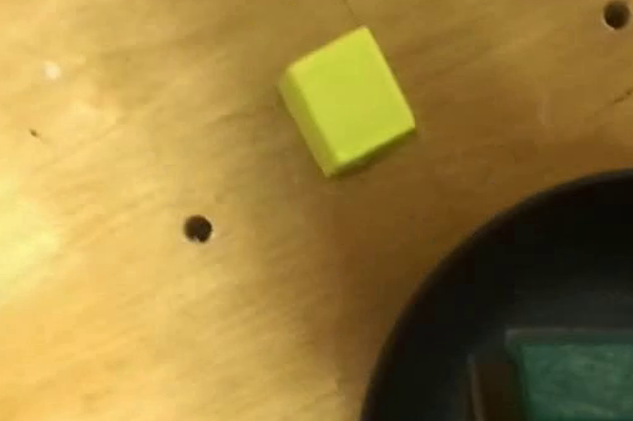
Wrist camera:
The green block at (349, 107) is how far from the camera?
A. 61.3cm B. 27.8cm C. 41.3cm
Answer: B. 27.8cm
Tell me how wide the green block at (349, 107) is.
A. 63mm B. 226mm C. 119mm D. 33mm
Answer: D. 33mm
